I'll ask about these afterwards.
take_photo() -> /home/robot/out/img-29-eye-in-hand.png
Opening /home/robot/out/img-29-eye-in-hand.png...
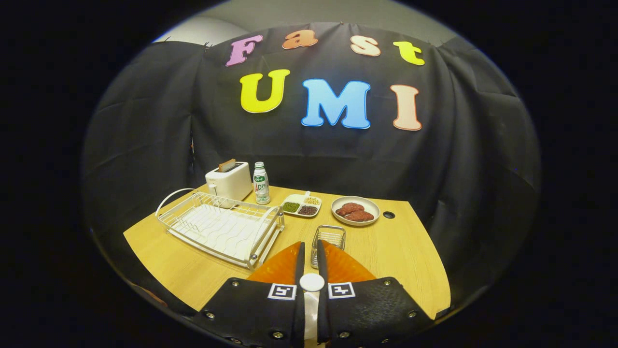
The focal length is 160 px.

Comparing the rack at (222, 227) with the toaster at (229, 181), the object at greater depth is the toaster.
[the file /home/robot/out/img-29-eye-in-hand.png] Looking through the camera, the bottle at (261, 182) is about 60.8 cm away.
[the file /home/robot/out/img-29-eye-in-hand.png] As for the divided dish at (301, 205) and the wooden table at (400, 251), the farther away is the divided dish.
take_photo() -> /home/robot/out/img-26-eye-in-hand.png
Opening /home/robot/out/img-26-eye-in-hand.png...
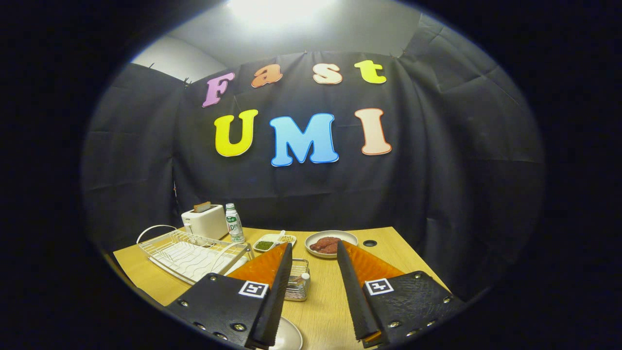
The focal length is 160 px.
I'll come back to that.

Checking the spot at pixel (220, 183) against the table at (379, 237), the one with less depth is the table at (379, 237).
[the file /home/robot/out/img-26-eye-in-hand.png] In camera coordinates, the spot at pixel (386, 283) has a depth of 6.3 cm.
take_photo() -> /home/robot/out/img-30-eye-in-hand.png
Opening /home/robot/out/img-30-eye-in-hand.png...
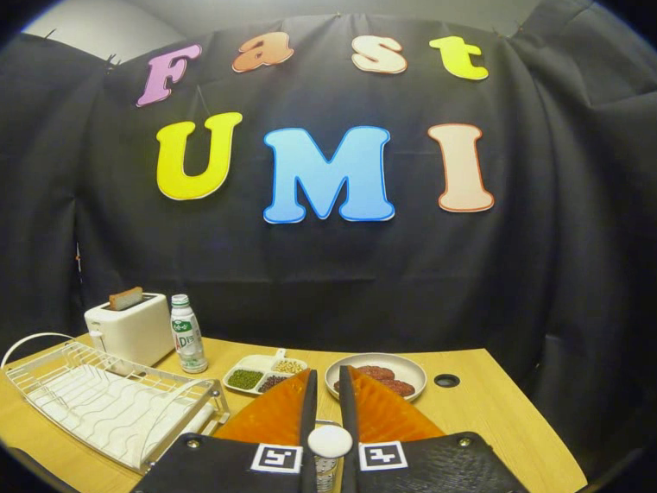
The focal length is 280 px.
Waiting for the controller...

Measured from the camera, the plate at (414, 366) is 52.6 cm away.
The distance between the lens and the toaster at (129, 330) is 44.2 cm.
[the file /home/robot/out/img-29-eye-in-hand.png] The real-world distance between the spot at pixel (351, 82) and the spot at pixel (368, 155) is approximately 46.0 cm.
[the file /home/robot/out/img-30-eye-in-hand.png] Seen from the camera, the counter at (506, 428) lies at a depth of 29.0 cm.
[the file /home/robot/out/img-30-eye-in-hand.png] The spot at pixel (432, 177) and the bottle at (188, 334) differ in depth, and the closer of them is the bottle at (188, 334).
